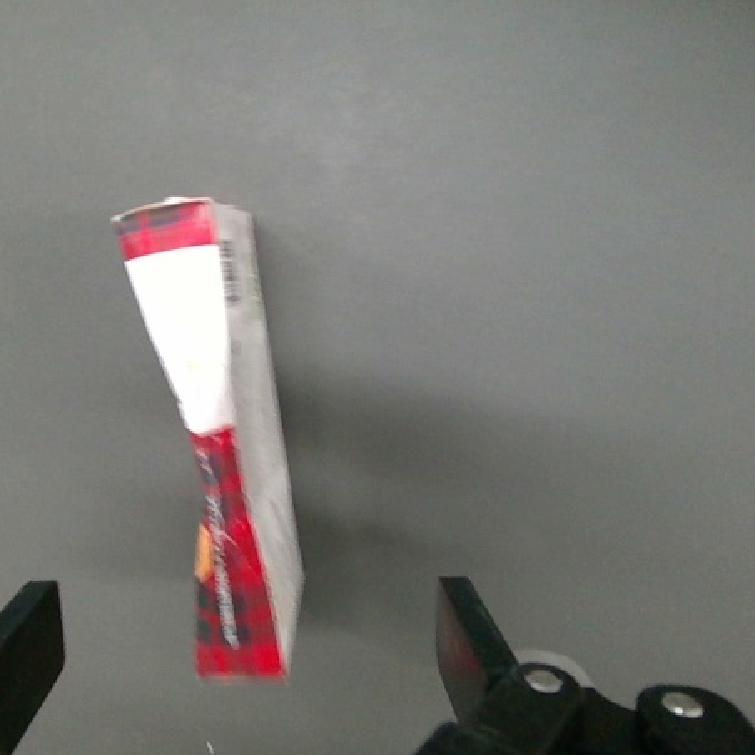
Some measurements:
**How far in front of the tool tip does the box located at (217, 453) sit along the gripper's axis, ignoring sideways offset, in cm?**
Approx. 11.2 centimeters.

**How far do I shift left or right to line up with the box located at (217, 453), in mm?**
Roughly 18 millimeters to the left.

